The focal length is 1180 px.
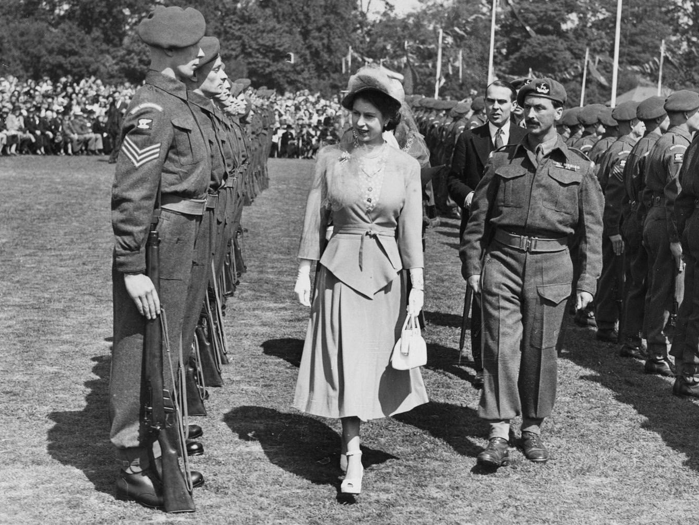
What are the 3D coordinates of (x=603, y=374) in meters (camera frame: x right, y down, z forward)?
(2.03, 0.90, 9.42)

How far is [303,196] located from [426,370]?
15.9m

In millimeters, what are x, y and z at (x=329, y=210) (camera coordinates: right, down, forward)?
(-105, -275, 6285)

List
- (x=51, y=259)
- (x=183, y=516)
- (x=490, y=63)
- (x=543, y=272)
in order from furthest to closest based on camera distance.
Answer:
1. (x=490, y=63)
2. (x=51, y=259)
3. (x=543, y=272)
4. (x=183, y=516)

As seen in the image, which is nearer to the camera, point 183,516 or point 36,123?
point 183,516

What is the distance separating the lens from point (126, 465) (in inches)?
233

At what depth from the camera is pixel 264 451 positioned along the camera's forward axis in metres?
6.82

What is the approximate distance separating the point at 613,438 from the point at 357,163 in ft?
8.78

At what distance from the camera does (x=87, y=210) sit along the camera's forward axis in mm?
20446

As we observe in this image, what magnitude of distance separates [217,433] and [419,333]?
5.55ft

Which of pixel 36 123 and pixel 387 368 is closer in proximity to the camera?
pixel 387 368

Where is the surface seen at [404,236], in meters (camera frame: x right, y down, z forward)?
(0.29, -0.14, 6.25)

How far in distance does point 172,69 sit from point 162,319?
4.05ft

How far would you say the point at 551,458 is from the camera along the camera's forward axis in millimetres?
6971

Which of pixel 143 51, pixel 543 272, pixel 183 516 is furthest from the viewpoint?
pixel 143 51

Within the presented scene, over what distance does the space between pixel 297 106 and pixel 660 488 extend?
3618 cm

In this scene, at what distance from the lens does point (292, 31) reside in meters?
76.4

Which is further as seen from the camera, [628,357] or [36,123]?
[36,123]

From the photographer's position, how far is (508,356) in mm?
6759

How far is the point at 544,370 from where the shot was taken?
6826 mm

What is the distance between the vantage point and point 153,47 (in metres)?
5.81

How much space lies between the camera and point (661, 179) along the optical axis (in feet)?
31.1

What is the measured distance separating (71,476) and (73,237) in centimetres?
1099
